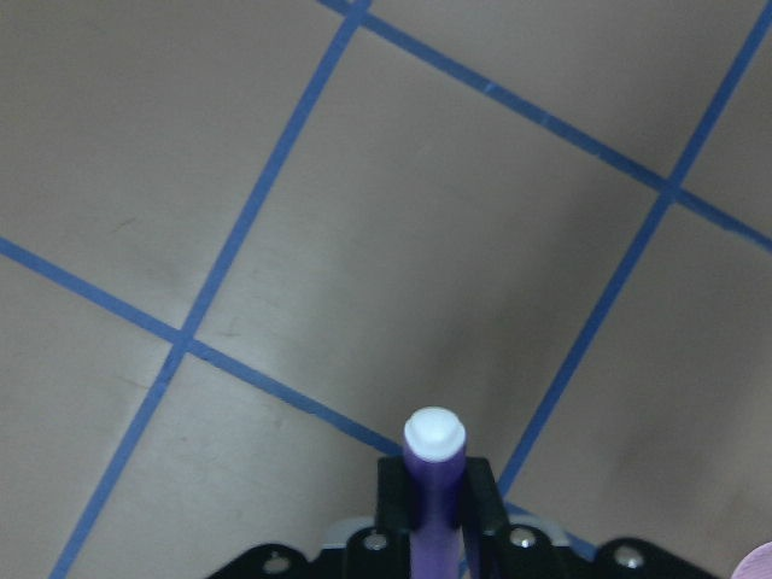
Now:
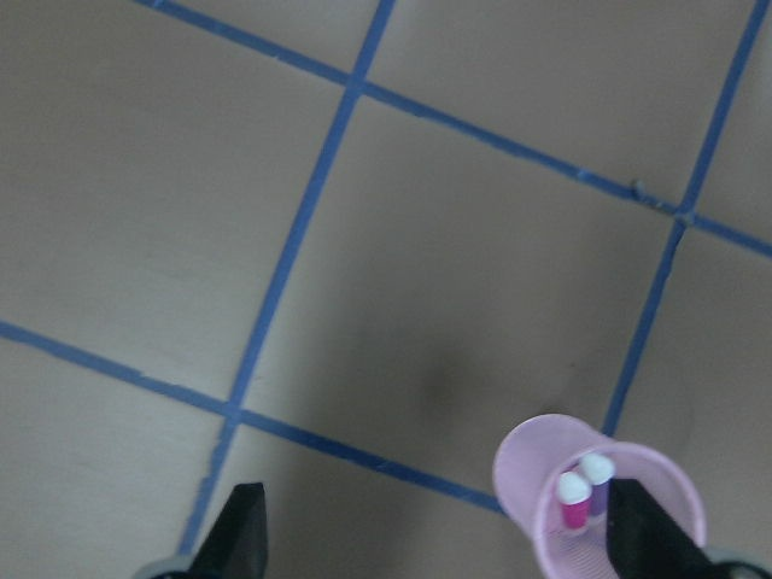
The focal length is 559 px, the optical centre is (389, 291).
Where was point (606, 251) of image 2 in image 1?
out of view
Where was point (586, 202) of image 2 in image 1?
out of view
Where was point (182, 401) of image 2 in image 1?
hidden
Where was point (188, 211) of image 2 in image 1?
[494, 301]
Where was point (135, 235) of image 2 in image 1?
[443, 319]
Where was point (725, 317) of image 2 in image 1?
out of view
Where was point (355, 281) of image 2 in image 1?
[641, 385]
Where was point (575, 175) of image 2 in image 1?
out of view
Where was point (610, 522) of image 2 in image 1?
on the gripper
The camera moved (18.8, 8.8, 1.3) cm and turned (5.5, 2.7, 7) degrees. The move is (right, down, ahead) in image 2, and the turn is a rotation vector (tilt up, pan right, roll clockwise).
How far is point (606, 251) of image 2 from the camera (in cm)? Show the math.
Match in image 1: out of view, so can't triangulate
Depth ≈ 39.0 cm
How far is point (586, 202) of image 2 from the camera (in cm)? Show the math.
Match in image 1: out of view, so can't triangulate
Depth ≈ 39.0 cm
